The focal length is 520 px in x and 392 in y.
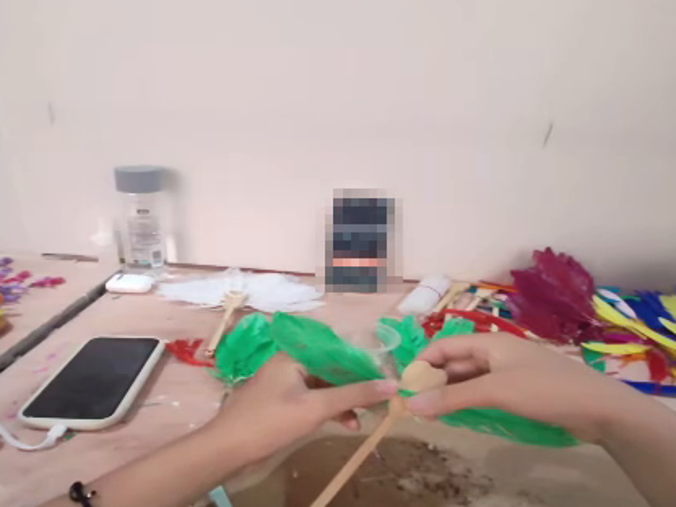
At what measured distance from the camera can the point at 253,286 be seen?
67.7 centimetres

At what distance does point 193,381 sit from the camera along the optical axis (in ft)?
1.519

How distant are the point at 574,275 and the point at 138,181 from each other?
58.1cm

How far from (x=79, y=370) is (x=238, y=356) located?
0.147 m

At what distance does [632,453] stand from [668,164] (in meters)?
0.561

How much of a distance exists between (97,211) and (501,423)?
0.653 meters

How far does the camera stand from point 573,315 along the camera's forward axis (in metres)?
0.629

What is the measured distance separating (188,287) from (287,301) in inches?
5.44

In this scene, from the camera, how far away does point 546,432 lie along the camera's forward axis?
326 mm

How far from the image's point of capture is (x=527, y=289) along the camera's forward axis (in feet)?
2.298

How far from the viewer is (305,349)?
329 mm

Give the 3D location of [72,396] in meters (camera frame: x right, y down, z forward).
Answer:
(-0.221, 0.158, 0.408)

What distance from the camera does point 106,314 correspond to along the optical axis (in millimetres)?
592

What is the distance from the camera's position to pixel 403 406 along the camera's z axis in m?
0.333

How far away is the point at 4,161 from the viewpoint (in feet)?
2.309

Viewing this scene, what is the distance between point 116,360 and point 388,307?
1.090 feet

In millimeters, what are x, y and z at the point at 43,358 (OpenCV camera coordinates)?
(-292, 138, 487)

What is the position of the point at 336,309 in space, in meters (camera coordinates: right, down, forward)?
(-0.004, 0.095, 0.644)
